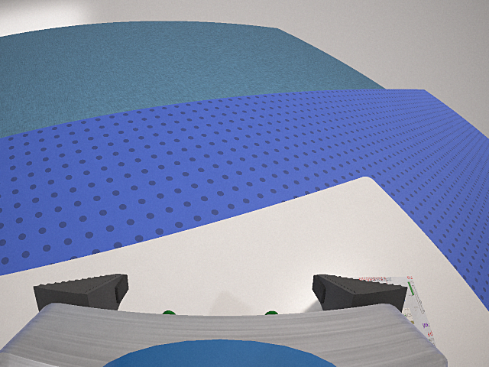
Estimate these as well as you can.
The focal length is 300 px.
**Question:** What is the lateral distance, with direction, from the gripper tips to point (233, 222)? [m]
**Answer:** 0.013 m right.

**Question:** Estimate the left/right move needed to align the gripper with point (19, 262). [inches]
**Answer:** 6.9 in left.

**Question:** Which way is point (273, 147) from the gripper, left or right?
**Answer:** Right.

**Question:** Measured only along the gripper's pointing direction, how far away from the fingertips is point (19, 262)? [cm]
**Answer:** 7.1 cm.

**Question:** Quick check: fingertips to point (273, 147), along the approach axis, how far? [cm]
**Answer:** 29.7 cm.

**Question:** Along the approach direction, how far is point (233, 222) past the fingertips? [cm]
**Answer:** 16.3 cm.

